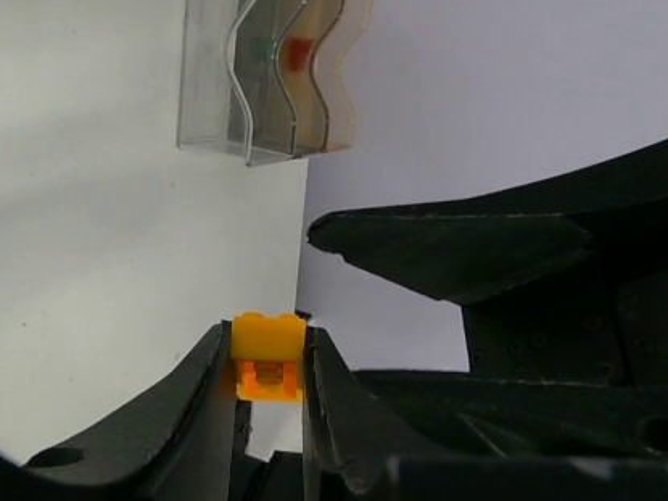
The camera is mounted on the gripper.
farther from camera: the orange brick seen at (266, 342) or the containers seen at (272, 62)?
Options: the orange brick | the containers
the containers
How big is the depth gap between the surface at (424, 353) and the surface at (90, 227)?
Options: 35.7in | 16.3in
16.3in
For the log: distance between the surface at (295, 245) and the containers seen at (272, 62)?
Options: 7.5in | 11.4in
11.4in
